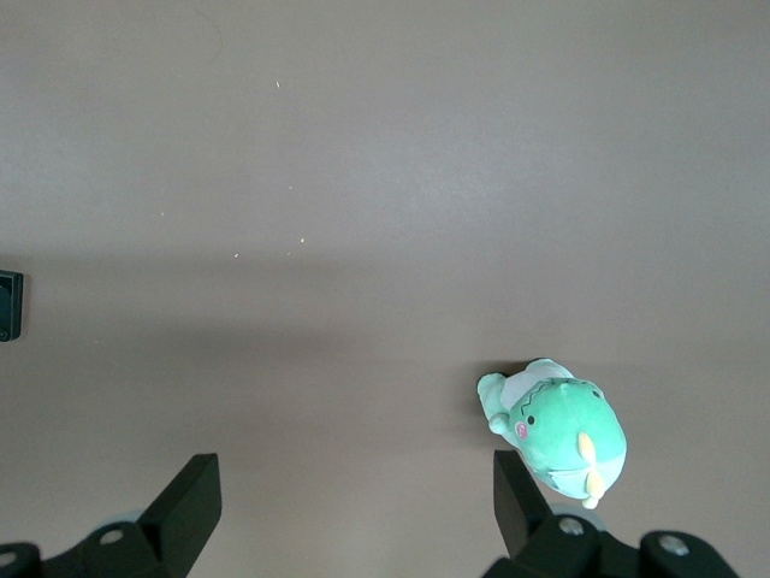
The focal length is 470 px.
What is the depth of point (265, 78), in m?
0.526
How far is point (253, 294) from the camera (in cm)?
56.6
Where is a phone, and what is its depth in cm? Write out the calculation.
Position in the image: (9, 305)
Edges: (12, 272), (12, 340)
Size in pixels = 340 - 272 = 68 px
Real size ≈ 8.3 cm
Distance = focal length * real size / size in pixels = 470 * 8.3 / 68 = 57.4 cm
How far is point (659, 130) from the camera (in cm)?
54.7
